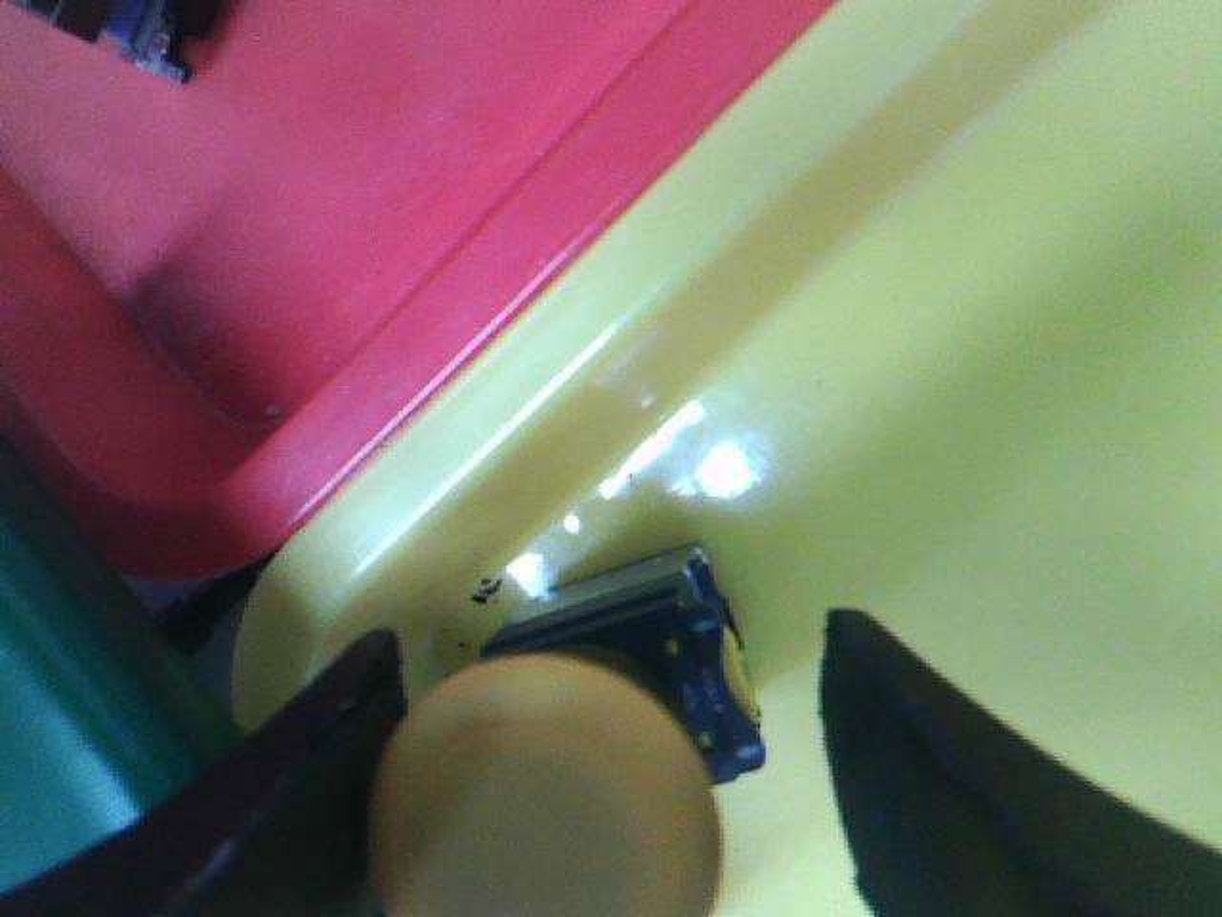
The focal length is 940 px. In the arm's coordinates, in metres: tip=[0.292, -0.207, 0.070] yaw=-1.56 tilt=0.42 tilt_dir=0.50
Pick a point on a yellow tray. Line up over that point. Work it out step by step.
Yellow tray: pixel (888, 354)
Going straight down, the gripper lands at: (629, 694)
Offset right in the image ~ 0.035 m
Offset up in the image ~ 0.046 m
Image right, in the arm's axes = (cos(yaw), sin(yaw)) = (cos(-1.56), sin(-1.56)) = (0.011, -1.000)
Image up, in the arm's axes = (-sin(yaw), cos(yaw)) = (1.000, 0.011)
Move = offset right * image right + offset up * image up = 0.035 * (0.011, -1.000) + 0.046 * (1.000, 0.011) = (0.046, -0.034) m
Target = tip + move = (0.292, -0.207) + (0.046, -0.034) = (0.338, -0.241) m
Distance to move = sqrt(0.046**2 + (-0.034)**2) = 0.057 m
Lined up before the move (within 0.02 m)? 0.057 >= 0.02, so no
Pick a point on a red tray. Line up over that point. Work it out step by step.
Red tray: pixel (256, 256)
Going straight down, the gripper lands at: (629, 694)
Offset right in the image ~ -0.081 m
Offset up in the image ~ 0.069 m
Image right, in the arm's axes = (cos(yaw), sin(yaw)) = (cos(-1.56), sin(-1.56)) = (0.011, -1.000)
Image up, in the arm's axes = (-sin(yaw), cos(yaw)) = (1.000, 0.011)
Move = offset right * image right + offset up * image up = -0.081 * (0.011, -1.000) + 0.069 * (1.000, 0.011) = (0.068, 0.082) m
Target = tip + move = (0.292, -0.207) + (0.068, 0.082) = (0.360, -0.125) m
Distance to move = sqrt(0.068**2 + 0.082**2) = 0.107 m
Lined up before the move (within 0.02 m)? 0.107 >= 0.02, so no
